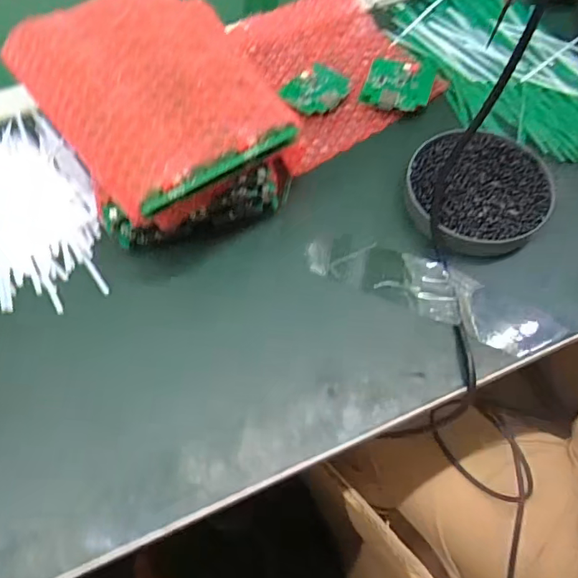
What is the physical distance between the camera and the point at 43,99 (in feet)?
1.171

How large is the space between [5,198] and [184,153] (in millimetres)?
194

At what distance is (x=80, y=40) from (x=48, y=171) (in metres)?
0.118

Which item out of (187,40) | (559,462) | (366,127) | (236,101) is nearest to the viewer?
(236,101)

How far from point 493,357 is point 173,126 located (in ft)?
1.243

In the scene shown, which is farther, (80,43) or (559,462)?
(559,462)

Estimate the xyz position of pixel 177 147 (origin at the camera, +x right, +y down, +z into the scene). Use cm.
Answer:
(-7.4, -9.4, 32.8)

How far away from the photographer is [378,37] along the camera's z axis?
0.513m

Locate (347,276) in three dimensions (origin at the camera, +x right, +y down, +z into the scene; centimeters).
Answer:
(4.6, -0.9, 38.3)

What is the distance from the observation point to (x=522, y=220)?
0.389 metres

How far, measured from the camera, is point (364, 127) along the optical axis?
457 millimetres

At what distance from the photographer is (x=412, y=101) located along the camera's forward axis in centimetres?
45.2

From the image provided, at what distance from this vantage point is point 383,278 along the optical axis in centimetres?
38.3

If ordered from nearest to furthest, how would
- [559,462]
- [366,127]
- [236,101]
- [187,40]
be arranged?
[236,101] < [187,40] < [366,127] < [559,462]

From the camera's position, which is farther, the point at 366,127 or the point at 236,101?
the point at 366,127

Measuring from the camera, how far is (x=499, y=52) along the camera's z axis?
1.610 ft

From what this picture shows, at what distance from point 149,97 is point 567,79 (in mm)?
398

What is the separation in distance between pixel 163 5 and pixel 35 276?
243 millimetres

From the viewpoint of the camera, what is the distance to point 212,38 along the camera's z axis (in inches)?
15.95

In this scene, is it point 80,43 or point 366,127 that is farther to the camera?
point 366,127

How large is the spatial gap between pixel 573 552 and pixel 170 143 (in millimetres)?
484

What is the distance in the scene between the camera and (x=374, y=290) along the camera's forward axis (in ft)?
1.243

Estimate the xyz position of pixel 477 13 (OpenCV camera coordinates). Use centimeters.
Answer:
(20.3, -29.6, 52.9)
